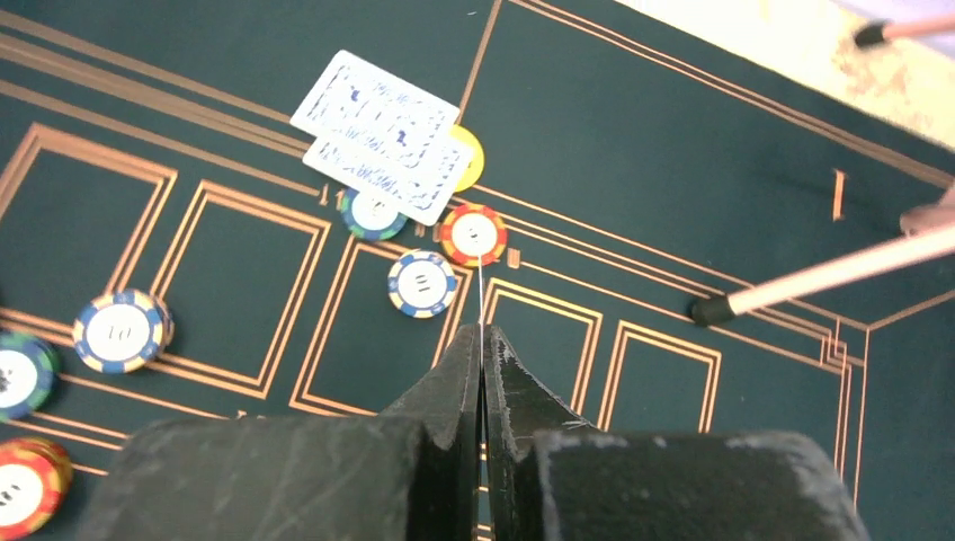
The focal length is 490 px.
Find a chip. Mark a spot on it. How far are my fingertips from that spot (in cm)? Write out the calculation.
Where the fingertips would meet: at (480, 364), depth ≈ 14.8 cm
Chip: at (422, 282), depth ≈ 29.3 cm
Ahead = object depth - fingertip depth = 29.3 - 14.8 = 14.5 cm
Right of the fingertips ≈ -3.6 cm
Down from the fingertips ≈ -2.3 cm
Total distance = √(ahead² + right² + down²) = √(14.5² + (-3.6)² + (-2.3)²) = 15.1 cm
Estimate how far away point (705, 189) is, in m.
0.361
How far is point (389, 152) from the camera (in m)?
0.307
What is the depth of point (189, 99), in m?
0.294
